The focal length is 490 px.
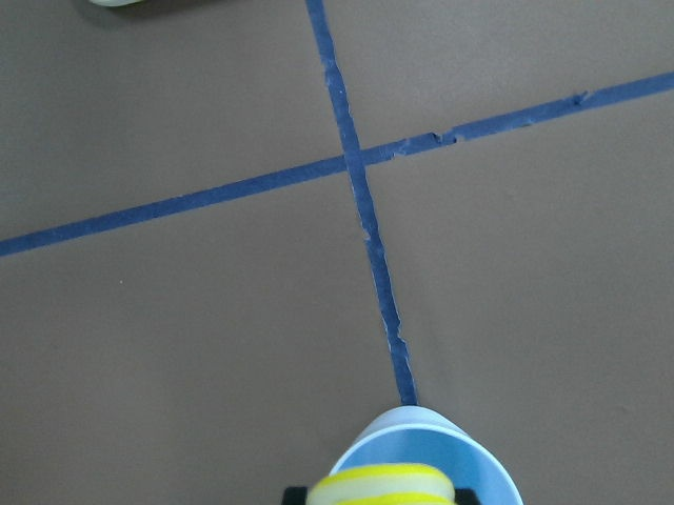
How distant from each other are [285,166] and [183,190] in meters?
0.06

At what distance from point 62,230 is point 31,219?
23mm

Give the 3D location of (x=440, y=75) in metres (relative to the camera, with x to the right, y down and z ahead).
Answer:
(0.059, -0.101, 0.281)

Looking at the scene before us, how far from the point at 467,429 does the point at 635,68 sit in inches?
8.63

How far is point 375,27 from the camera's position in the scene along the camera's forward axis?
0.946ft

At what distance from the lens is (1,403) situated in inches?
11.38

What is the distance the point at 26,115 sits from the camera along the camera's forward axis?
0.31 m

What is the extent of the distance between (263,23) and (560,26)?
17.3 centimetres

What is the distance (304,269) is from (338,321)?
3.5 centimetres

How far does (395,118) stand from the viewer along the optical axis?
0.28 m

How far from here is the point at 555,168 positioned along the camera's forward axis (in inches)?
10.56

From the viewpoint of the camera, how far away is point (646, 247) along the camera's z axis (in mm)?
259

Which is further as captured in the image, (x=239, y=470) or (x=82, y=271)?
(x=82, y=271)

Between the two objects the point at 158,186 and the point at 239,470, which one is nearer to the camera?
the point at 239,470

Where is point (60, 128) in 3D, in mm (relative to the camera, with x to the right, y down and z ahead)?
(-173, -76, 303)

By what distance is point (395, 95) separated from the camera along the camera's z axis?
28.2 centimetres

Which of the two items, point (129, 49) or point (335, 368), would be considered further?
point (129, 49)

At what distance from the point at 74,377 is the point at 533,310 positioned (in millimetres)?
264

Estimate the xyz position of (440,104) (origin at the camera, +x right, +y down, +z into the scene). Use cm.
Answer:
(5.9, -8.4, 27.9)

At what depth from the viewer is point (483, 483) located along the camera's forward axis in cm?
22.9

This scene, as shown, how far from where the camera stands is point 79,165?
29.9 centimetres
